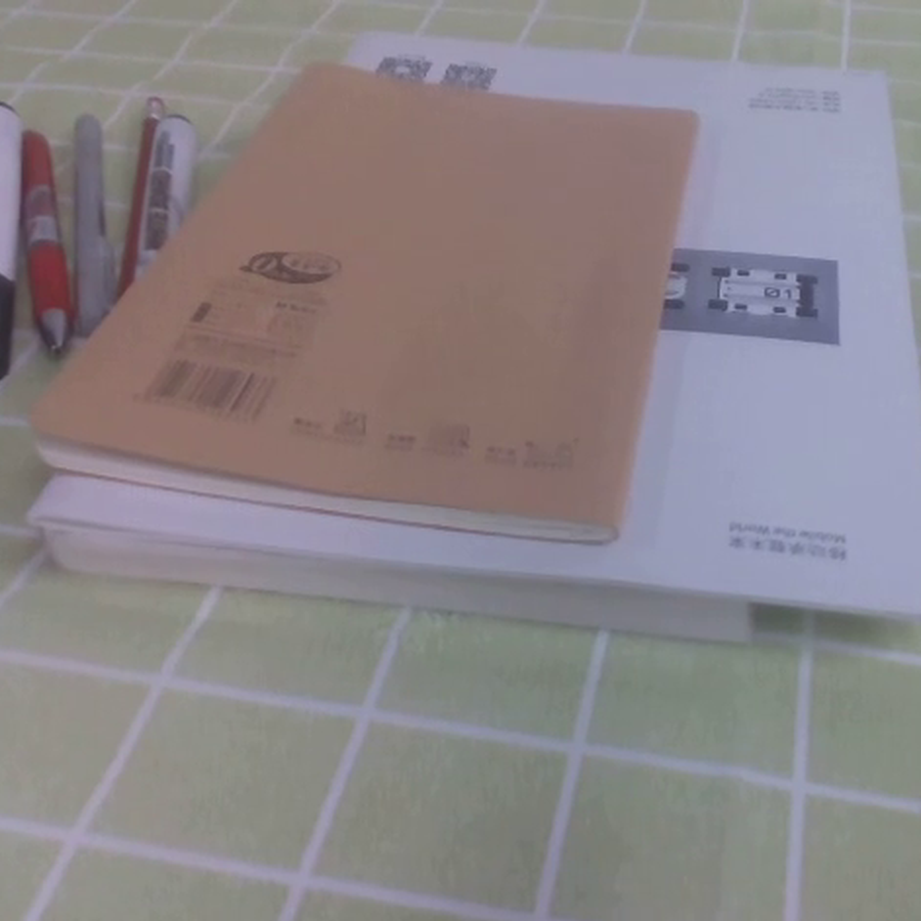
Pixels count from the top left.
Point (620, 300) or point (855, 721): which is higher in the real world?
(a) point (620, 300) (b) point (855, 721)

a

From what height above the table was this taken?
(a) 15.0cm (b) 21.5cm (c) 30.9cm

b

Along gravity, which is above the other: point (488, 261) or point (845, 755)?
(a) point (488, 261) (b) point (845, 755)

a

